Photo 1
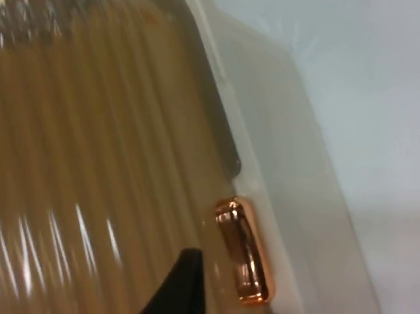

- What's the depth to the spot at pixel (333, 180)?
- About 10.6 inches
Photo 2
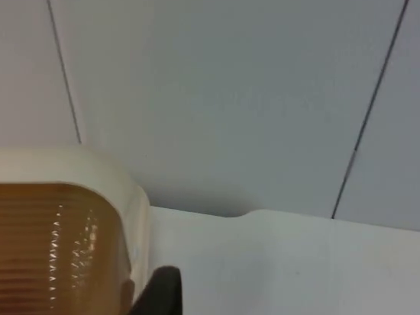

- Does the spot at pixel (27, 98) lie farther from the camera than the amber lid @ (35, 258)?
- Yes
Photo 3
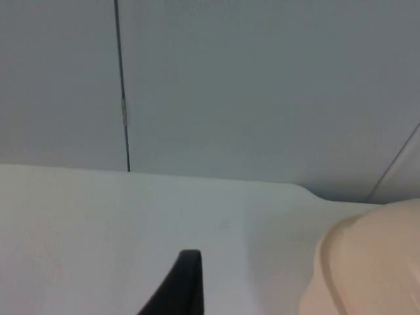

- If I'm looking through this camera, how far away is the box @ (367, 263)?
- About 14.3 inches
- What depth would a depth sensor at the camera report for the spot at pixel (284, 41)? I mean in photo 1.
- About 11.6 inches
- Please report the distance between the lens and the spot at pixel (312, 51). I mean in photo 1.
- About 11.1 inches
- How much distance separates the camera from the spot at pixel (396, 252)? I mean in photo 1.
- About 10.0 inches
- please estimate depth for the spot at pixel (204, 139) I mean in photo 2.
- About 26.3 inches
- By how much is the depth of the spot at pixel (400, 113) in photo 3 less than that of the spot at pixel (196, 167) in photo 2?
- 7.2 inches
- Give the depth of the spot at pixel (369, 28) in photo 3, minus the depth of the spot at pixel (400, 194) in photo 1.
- 7.0 inches
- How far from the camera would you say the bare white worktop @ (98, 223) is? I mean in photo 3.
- About 21.9 inches
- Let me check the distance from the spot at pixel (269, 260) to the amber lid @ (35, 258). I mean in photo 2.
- About 13.9 inches
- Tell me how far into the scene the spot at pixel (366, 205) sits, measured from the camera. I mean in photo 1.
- About 10.4 inches
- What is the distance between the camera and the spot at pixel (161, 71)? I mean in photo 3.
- About 18.5 inches
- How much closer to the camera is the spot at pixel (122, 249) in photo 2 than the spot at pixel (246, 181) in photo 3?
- 6.9 inches
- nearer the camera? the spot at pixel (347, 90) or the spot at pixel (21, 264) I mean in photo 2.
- The spot at pixel (21, 264)
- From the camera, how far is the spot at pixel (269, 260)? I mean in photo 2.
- About 26.6 inches
